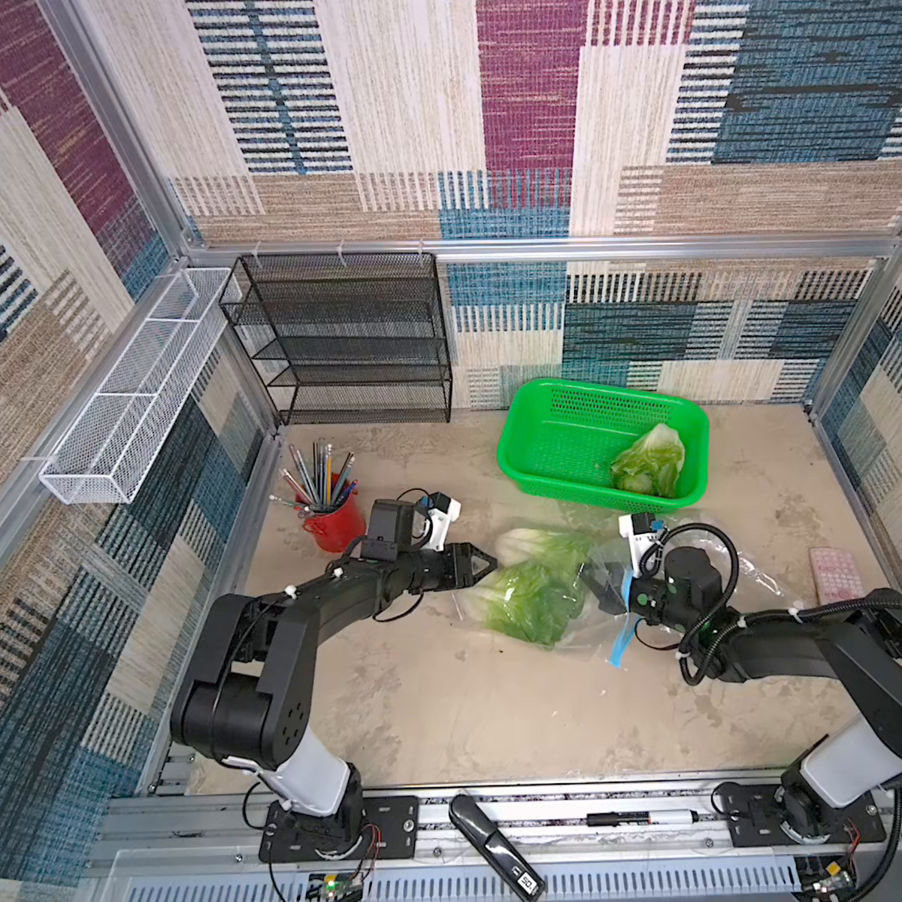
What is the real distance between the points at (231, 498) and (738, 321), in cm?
104.5
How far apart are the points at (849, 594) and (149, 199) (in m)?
1.260
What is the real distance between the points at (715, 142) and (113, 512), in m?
1.011
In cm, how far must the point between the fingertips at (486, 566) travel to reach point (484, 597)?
6.6
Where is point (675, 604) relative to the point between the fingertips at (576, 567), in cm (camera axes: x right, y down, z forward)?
11.3, 2.2, -14.5
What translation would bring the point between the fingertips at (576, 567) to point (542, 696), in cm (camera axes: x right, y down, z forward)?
-5.4, 18.5, -3.4
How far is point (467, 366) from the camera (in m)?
1.176
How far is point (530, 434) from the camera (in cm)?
115.2
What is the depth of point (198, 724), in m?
0.457
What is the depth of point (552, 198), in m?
0.905
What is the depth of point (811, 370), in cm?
120.0
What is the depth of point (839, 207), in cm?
92.7
